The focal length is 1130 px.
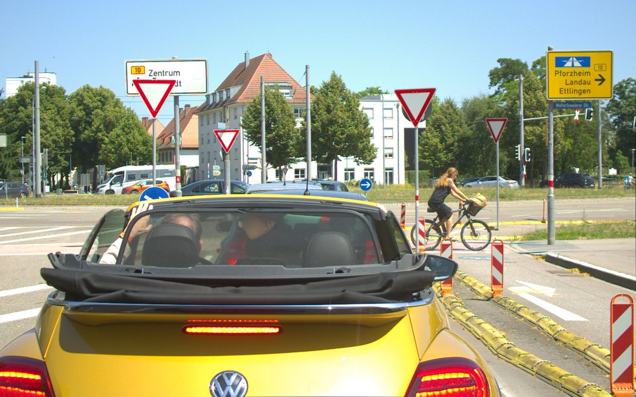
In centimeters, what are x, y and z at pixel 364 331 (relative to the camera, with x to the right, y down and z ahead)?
(14, 41, 338)

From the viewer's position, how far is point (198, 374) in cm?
340

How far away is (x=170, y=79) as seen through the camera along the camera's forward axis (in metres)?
21.3

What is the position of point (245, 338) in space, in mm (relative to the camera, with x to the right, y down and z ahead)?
(-212, 433, 3420)

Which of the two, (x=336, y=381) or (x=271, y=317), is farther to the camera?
(x=271, y=317)

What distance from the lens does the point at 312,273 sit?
463cm

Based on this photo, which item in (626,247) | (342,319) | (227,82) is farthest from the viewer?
(227,82)

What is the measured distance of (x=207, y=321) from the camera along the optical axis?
11.7ft

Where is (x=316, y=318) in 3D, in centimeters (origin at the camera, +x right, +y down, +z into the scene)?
(0, 39, 361)

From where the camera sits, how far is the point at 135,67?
83.3 ft

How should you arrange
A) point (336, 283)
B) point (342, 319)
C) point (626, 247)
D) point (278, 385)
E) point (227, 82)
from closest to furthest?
point (278, 385) → point (342, 319) → point (336, 283) → point (626, 247) → point (227, 82)

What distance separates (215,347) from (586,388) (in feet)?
15.9

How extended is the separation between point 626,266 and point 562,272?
3.68ft

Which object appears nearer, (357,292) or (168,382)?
(168,382)

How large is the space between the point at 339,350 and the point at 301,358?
122mm

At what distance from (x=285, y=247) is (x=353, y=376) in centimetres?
129

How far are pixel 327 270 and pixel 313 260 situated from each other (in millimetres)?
71

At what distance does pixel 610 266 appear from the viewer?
1888 centimetres

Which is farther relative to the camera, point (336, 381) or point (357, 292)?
point (357, 292)

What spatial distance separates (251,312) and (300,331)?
285 millimetres

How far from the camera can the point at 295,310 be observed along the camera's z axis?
12.0ft

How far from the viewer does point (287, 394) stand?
10.9ft

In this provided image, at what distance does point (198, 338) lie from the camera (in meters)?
3.41
